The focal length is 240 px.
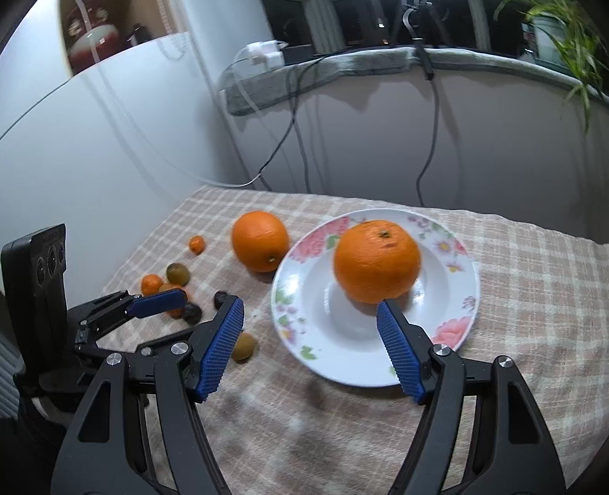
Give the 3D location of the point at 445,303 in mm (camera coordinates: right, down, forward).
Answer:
(114, 47, 168)

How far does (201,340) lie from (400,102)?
41.2 cm

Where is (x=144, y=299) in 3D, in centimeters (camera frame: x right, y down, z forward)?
(-14.2, 4.7, 17.6)

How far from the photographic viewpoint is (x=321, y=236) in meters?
0.25

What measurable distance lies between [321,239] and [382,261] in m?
0.09

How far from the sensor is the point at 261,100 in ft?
1.44

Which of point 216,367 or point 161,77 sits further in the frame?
point 161,77

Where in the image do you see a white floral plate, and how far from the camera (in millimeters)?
(346,344), 182 millimeters

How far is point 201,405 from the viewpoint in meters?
0.17

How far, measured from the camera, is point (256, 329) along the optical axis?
22.5 cm

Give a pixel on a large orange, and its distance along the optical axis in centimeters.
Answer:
(377, 261), 16.9 centimeters

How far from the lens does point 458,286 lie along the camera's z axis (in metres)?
0.17

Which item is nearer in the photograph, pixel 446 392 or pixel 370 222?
pixel 446 392

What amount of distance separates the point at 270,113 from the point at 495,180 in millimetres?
473

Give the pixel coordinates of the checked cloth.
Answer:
[540,305]

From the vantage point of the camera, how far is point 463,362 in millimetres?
64

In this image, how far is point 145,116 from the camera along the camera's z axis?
36.5 centimetres

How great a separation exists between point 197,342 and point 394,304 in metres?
0.09

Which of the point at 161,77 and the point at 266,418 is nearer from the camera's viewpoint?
the point at 266,418

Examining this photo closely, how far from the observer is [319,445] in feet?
0.43
